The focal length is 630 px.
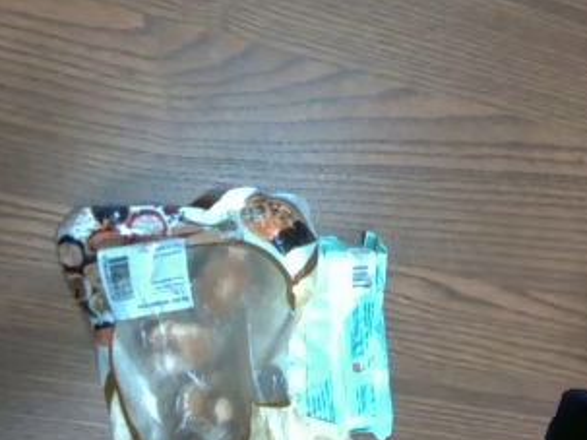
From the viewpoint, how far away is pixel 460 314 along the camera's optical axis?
17.08 inches

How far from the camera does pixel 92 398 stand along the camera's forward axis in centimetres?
35.6

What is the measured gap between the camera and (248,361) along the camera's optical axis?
0.372 m

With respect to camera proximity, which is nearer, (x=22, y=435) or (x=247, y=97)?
(x=22, y=435)

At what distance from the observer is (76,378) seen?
0.354m

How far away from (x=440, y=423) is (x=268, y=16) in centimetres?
28.8

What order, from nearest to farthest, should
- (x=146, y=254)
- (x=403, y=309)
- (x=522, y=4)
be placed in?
(x=146, y=254) < (x=403, y=309) < (x=522, y=4)

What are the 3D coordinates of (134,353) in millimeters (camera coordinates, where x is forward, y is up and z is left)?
(356, -76, 91)

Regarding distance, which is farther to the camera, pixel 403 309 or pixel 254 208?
pixel 403 309

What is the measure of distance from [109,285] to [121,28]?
15.4 centimetres

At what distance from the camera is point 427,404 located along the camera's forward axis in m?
0.424

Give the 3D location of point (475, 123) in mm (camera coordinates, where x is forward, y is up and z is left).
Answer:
(443, 68, -125)

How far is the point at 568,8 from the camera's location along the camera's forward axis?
472 mm

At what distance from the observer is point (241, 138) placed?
0.389 meters

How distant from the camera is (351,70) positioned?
0.414 meters

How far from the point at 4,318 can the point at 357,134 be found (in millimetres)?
242

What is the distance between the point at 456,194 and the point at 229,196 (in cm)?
16.1

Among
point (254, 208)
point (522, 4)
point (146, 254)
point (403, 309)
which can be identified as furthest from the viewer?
point (522, 4)

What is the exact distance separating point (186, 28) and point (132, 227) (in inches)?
5.03

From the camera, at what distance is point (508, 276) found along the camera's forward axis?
0.447 meters

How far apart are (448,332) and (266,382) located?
0.442 feet

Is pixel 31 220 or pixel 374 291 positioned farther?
pixel 374 291

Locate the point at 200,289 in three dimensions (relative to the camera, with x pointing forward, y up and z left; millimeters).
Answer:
(353, -39, 53)
